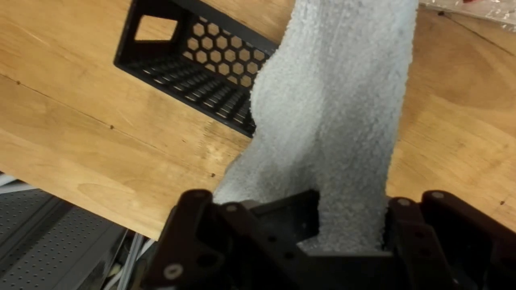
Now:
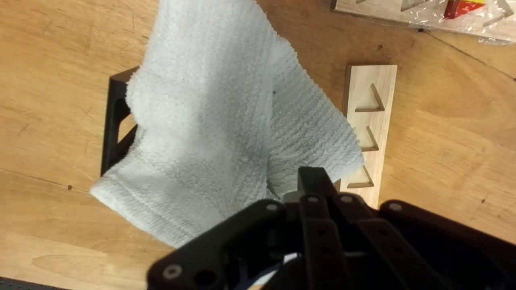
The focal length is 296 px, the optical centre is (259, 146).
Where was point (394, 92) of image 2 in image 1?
[408, 74]
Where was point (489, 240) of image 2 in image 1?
on the gripper
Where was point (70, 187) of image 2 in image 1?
[112, 127]
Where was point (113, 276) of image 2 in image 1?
[136, 212]
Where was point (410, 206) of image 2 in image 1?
on the gripper
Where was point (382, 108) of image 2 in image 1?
hidden
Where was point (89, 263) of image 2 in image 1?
[119, 196]
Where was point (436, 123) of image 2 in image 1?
[452, 112]
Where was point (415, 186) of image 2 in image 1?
[424, 175]
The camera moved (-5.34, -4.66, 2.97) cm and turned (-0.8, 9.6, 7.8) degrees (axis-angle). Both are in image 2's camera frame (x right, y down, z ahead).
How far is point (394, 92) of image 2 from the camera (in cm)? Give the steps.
In image 1: (408, 74)
Lens distortion: small
With the camera's turn undone = (408, 74) rotated by (0.8, -9.6, -7.8) degrees = (340, 59)
Shift in x = 340 − 394 = -54 px
Pixels from centre = 340 − 259 = 81 px
Depth = (focal length × move right − pixels from centre × move ahead) / shift = (296 × (-5.34) − 81 × 2.97) / (-54) = (-1580.64 − 240.57) / (-54) = -1821.21 / (-54) = 33.7 cm
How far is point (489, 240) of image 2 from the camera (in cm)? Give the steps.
In image 1: it moves with the camera, so can't triangulate
Depth ≈ 10.0 cm
